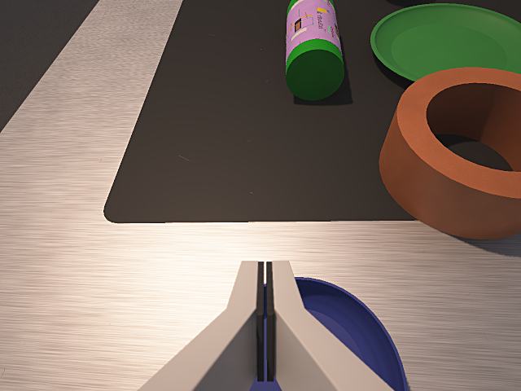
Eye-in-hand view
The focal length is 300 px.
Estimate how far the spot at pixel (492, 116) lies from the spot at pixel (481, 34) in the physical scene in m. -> 0.154
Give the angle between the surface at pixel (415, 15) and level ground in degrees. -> 31
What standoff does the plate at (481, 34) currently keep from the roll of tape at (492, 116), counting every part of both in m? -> 0.021
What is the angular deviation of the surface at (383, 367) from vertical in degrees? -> 29
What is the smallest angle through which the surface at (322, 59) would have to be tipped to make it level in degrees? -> 90
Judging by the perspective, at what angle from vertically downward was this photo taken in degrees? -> 34
